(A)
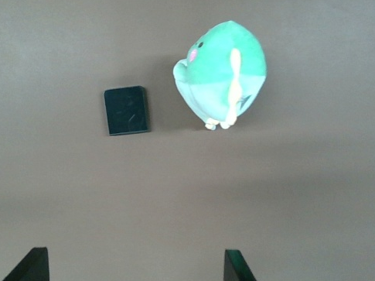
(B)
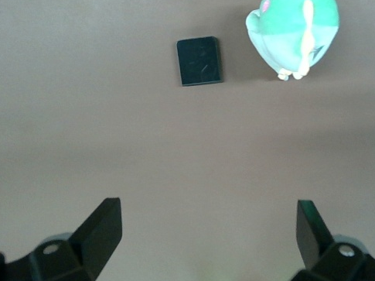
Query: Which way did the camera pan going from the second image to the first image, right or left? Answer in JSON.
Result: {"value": "right"}
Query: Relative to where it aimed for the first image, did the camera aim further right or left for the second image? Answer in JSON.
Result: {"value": "left"}
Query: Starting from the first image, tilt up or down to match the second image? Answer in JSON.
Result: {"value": "down"}
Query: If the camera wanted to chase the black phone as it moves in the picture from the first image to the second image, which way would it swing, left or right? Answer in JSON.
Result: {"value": "right"}
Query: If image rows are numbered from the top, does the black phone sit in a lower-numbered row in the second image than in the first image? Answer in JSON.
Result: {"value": "yes"}
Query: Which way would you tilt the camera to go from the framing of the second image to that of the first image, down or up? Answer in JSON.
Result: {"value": "up"}
